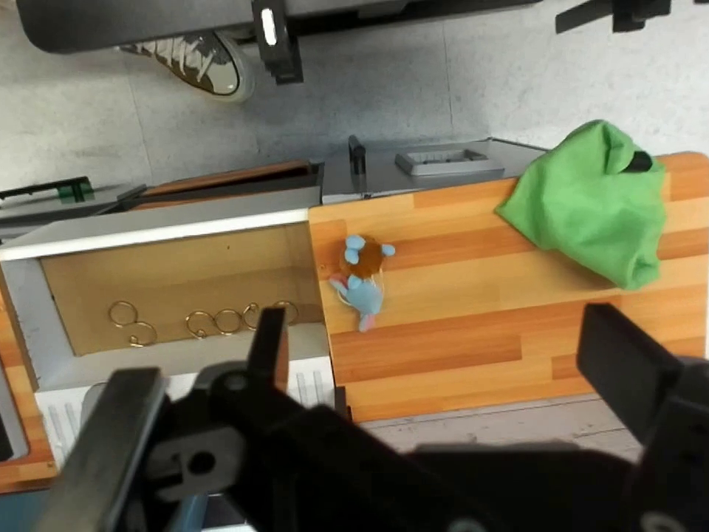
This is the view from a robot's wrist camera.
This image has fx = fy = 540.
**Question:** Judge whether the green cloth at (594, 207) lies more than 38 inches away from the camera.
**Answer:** No.

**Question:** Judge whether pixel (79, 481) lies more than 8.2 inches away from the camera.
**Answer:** No.

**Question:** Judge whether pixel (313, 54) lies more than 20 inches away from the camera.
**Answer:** Yes.

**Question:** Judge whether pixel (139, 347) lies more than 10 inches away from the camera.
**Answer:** Yes.

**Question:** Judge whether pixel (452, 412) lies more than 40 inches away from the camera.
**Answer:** No.

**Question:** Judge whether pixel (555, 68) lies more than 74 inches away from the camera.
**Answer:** No.

